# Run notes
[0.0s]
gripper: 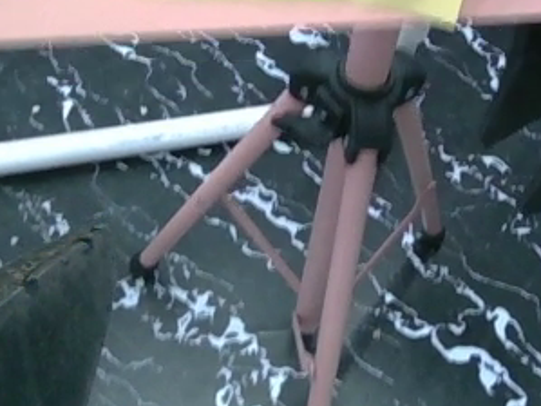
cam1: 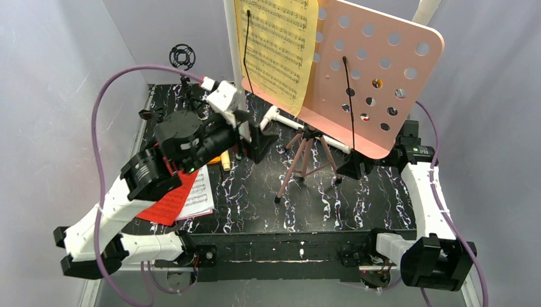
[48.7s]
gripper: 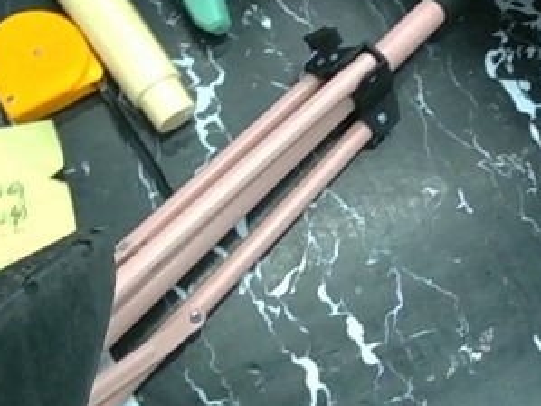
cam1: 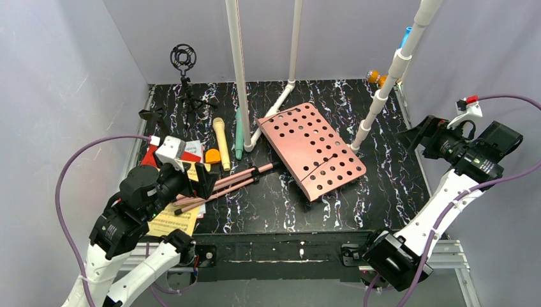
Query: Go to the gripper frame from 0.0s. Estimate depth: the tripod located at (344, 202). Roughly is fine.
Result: 361 millimetres
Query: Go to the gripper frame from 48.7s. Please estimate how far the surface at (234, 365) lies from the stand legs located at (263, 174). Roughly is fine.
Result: 102 millimetres
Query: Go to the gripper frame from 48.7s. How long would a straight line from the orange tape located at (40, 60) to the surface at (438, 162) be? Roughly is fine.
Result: 236 millimetres
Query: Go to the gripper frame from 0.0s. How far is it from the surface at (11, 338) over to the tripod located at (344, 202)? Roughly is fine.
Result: 259 millimetres
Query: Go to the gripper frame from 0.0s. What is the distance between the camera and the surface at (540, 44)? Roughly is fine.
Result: 450 millimetres
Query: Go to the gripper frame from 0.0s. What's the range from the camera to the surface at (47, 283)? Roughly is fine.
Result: 124 millimetres
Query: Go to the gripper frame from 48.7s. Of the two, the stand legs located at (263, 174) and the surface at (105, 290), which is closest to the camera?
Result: the surface at (105, 290)
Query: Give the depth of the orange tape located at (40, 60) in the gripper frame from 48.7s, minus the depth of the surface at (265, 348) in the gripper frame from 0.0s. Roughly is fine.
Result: -154 millimetres
